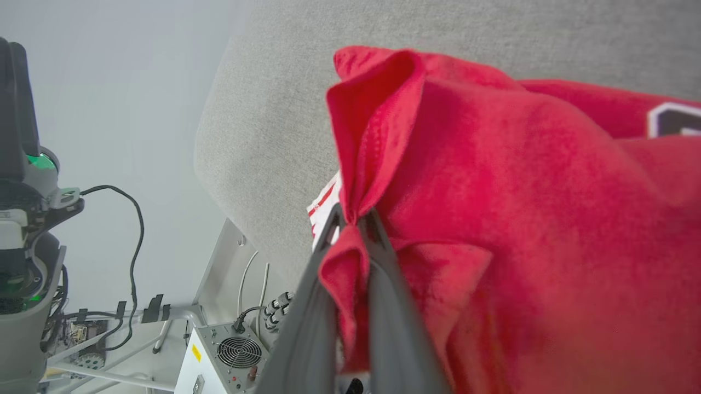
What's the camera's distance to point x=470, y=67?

approximately 5.0 inches

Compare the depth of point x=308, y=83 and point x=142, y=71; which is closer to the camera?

point x=308, y=83

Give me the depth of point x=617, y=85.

approximately 4.2 inches

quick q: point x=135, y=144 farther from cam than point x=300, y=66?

yes

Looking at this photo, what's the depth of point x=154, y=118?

approximately 25.1 inches

